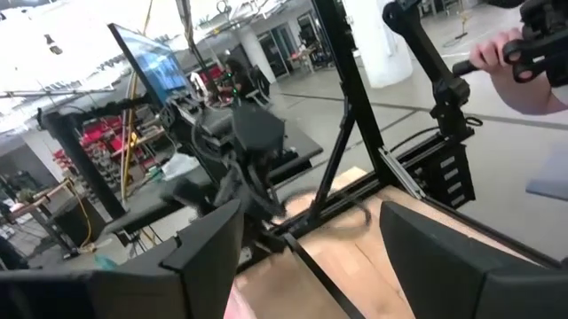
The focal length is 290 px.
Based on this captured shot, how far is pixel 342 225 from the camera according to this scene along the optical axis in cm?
69.5

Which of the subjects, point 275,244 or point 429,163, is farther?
point 429,163

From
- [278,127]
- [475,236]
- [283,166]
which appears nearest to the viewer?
[278,127]

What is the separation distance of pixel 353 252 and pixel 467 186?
18.27 inches

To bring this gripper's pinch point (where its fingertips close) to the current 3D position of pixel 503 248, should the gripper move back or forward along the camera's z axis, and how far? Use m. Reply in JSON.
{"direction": "forward", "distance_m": 0.362}

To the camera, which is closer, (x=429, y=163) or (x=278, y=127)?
(x=278, y=127)

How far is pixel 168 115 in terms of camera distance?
1.920ft

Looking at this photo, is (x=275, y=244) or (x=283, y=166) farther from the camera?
(x=283, y=166)

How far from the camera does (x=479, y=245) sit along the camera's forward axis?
7.0 centimetres

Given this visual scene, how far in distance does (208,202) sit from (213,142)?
4.24 inches

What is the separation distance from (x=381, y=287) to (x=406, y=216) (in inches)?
18.70

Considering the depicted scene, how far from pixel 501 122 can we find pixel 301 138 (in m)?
2.38

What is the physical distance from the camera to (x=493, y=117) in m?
2.73

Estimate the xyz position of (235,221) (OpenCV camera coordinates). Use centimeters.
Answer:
(-1.6, 1.9, 9.3)

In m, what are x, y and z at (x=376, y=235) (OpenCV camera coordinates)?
(0.194, 0.157, 0.619)

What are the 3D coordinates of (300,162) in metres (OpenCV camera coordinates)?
(0.048, 0.001, 1.010)

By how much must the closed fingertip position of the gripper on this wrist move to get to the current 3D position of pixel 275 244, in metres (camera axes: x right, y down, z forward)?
(-0.026, 0.098, 0.302)

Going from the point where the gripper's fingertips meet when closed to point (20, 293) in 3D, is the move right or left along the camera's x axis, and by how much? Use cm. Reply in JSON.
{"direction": "left", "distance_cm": 4.3}

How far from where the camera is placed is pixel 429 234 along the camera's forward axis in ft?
0.25

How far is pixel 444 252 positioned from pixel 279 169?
36.51 inches

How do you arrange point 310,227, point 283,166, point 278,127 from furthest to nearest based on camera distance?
point 283,166
point 310,227
point 278,127

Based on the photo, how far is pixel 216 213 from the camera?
91 millimetres

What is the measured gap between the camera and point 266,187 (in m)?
0.40

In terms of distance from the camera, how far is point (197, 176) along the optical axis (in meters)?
1.00

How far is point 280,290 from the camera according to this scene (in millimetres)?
584

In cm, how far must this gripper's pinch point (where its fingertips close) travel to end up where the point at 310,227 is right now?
62.2

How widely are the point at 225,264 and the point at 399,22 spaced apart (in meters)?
0.71
